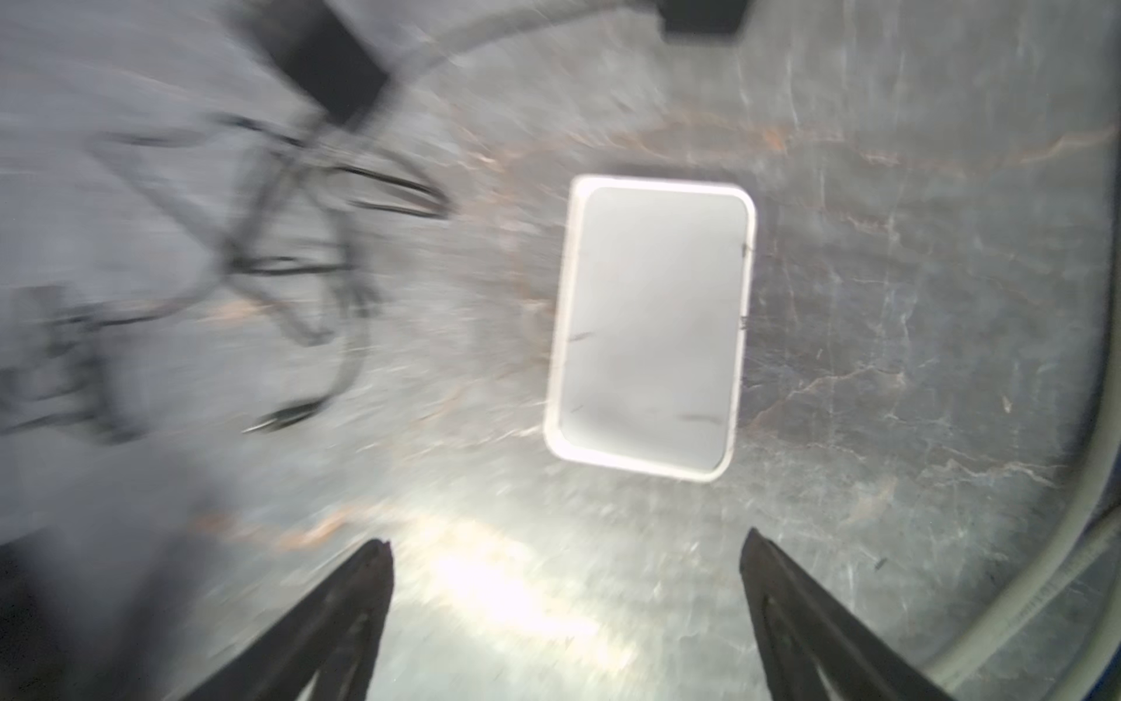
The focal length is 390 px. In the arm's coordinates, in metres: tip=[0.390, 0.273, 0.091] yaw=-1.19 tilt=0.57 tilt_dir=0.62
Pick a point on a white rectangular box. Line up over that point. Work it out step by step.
White rectangular box: pixel (651, 322)
Where the gripper would land: (589, 475)
Offset right in the picture: about 0.026 m
Offset up in the picture: about 0.061 m
Picture right, in the arm's axes = (cos(yaw), sin(yaw)) = (cos(-1.19), sin(-1.19)) = (0.372, -0.928)
Picture up, in the arm's axes = (-sin(yaw), cos(yaw)) = (0.928, 0.372)
Move = offset right * picture right + offset up * picture up = 0.026 * (0.372, -0.928) + 0.061 * (0.928, 0.372) = (0.066, -0.001) m
Target = tip + move = (0.390, 0.273) + (0.066, -0.001) = (0.456, 0.272) m
Length of the move = sqrt(0.066^2 + (-0.001)^2) = 0.066 m
Lined up before moving (within 0.02 m)? 0.066 >= 0.02, so no
